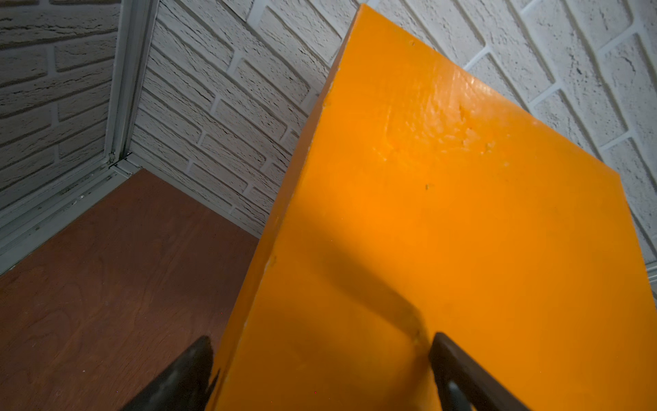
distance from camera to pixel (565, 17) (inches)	13.3
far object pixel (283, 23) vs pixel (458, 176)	pixel (283, 23)
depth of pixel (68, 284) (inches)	14.8
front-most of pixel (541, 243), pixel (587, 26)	pixel (541, 243)
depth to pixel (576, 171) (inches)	6.5
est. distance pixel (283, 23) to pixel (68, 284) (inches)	21.2
